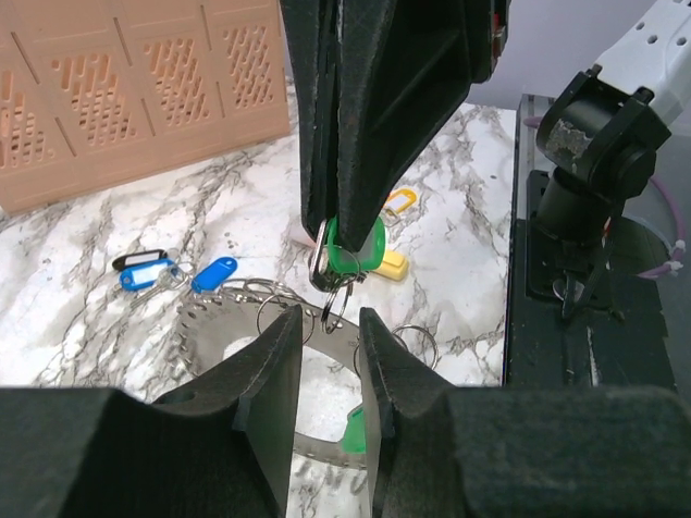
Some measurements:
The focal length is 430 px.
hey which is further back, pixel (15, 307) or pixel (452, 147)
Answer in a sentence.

Comparing pixel (15, 307) with pixel (452, 147), the object at greater depth is pixel (452, 147).

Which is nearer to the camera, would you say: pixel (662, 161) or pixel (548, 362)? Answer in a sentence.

In the depth comparison of pixel (662, 161) and pixel (548, 362), the closer one is pixel (548, 362).

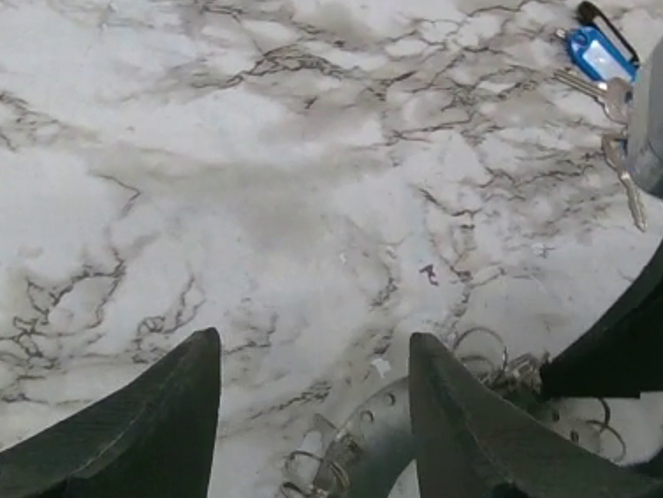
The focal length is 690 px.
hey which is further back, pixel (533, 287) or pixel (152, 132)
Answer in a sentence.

Comparing pixel (533, 287) with pixel (152, 132), the object at greater depth is pixel (533, 287).

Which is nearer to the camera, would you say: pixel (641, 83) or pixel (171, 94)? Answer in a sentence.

In the depth comparison of pixel (641, 83) and pixel (171, 94), the closer one is pixel (641, 83).

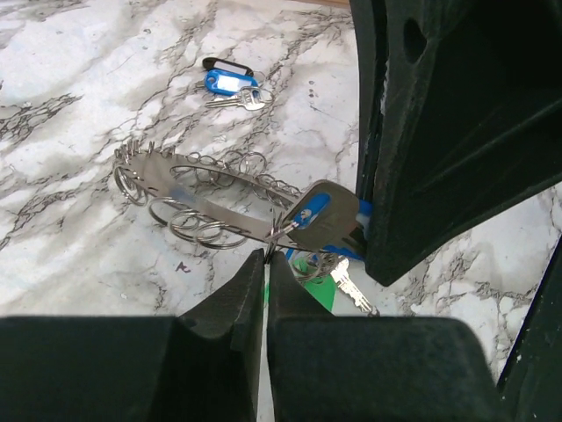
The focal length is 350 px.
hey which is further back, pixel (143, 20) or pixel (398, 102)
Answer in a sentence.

Comparing pixel (143, 20) with pixel (398, 102), the object at greater depth is pixel (143, 20).

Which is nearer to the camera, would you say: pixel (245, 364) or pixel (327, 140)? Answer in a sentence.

In the depth comparison of pixel (245, 364) and pixel (327, 140), the closer one is pixel (245, 364).

